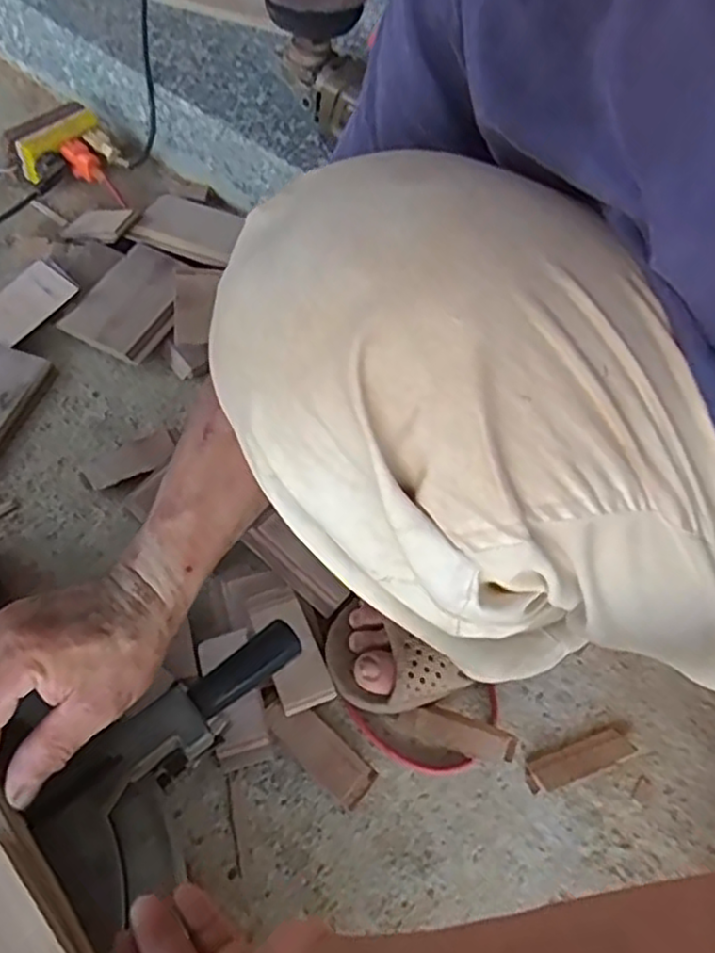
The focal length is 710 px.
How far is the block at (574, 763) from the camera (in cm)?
54.6
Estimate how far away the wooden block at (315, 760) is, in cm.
53.8
